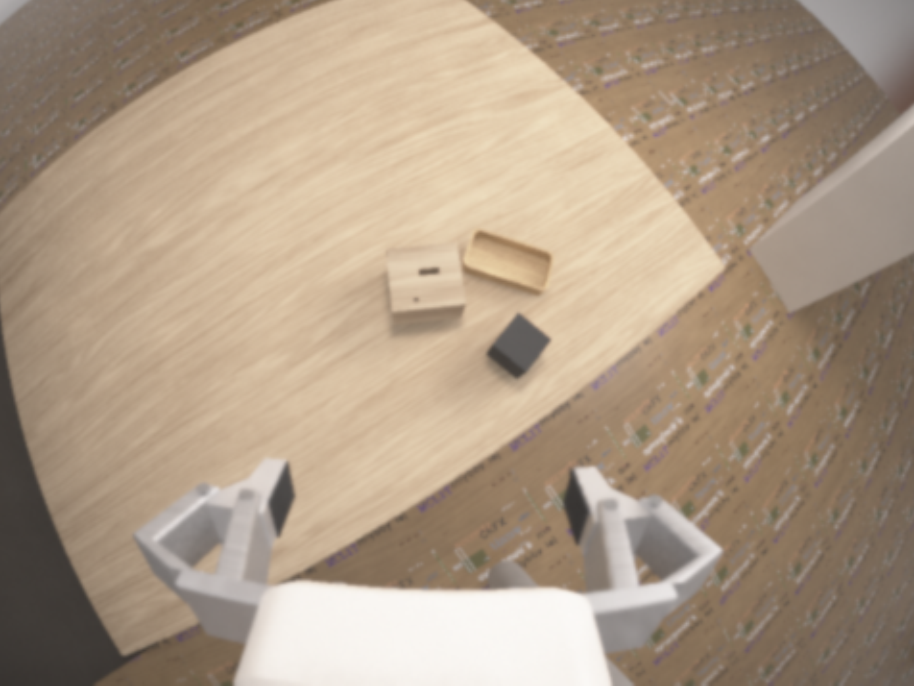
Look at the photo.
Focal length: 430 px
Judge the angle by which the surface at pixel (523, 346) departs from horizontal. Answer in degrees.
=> 0
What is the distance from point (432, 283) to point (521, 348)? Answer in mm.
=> 104
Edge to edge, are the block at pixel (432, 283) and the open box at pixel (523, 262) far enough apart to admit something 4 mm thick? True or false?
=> True.
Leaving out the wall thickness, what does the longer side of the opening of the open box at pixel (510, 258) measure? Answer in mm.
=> 88
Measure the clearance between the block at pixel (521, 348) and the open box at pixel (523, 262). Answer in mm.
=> 40
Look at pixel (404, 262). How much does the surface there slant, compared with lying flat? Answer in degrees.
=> 0
